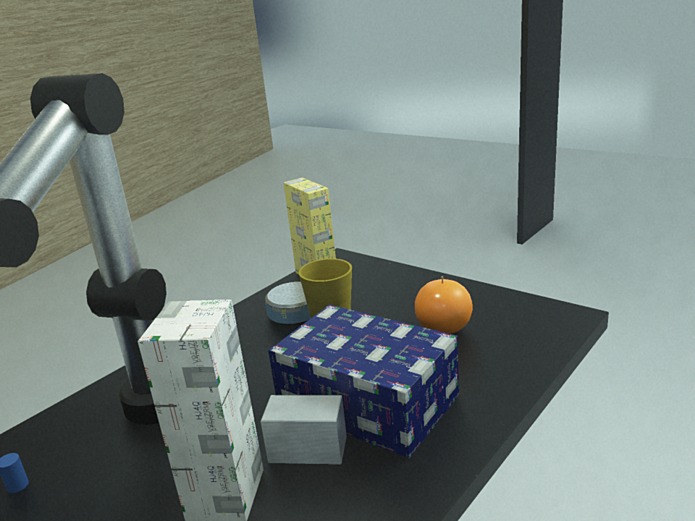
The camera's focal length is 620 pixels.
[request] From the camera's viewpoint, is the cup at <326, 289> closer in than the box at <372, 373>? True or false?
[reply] false
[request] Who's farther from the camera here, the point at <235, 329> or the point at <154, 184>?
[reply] point at <154, 184>
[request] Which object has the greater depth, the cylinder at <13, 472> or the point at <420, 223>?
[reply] point at <420, 223>
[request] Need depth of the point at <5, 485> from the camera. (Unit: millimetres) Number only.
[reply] 665
